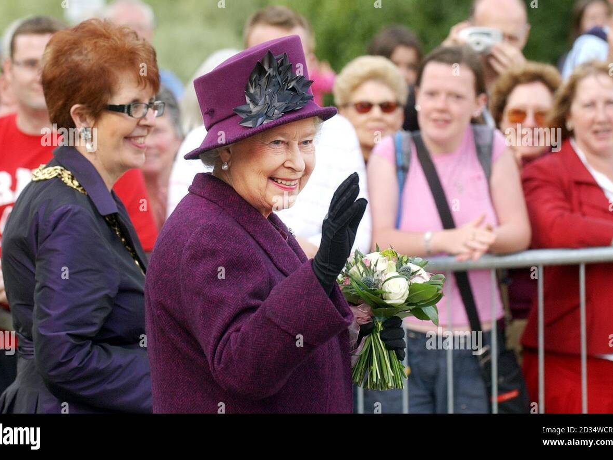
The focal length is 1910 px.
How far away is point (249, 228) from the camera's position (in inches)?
211

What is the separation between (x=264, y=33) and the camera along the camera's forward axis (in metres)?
11.0

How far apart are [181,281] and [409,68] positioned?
28.1 feet

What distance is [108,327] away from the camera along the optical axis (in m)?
6.54

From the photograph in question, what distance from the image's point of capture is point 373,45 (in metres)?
13.8

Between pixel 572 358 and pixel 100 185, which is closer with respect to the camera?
pixel 100 185

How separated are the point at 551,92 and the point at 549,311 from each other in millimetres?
2172

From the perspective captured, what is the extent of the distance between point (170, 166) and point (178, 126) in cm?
36

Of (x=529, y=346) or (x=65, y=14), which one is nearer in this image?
(x=529, y=346)

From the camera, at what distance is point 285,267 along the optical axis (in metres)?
5.47

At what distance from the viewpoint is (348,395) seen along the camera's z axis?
5.79 meters

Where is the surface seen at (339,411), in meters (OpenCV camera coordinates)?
(0.10, 0.53, 5.62)

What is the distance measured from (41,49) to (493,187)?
2.43 meters

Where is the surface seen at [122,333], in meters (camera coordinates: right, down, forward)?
(-0.63, 0.36, 6.60)

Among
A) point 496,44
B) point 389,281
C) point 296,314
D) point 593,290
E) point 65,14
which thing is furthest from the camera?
point 65,14

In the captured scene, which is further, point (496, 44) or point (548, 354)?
point (496, 44)

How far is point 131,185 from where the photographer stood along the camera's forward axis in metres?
8.71

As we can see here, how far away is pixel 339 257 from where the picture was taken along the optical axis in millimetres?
4930

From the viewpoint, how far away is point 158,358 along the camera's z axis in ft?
17.8

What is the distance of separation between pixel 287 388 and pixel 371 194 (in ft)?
13.8

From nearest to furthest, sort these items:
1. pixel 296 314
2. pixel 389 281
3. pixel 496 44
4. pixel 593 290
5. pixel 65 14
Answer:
pixel 296 314 < pixel 389 281 < pixel 593 290 < pixel 496 44 < pixel 65 14

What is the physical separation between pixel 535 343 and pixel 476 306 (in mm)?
502
